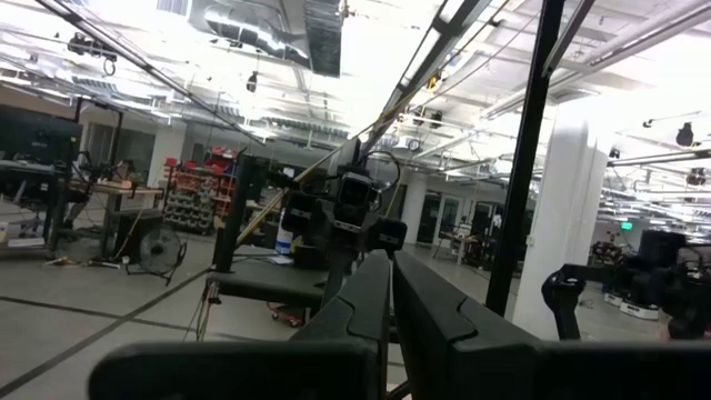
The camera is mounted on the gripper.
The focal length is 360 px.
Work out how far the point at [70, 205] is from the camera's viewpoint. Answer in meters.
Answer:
about 3.59 metres
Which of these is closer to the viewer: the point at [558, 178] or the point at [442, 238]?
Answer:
the point at [558, 178]
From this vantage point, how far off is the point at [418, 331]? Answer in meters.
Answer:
about 0.08 metres
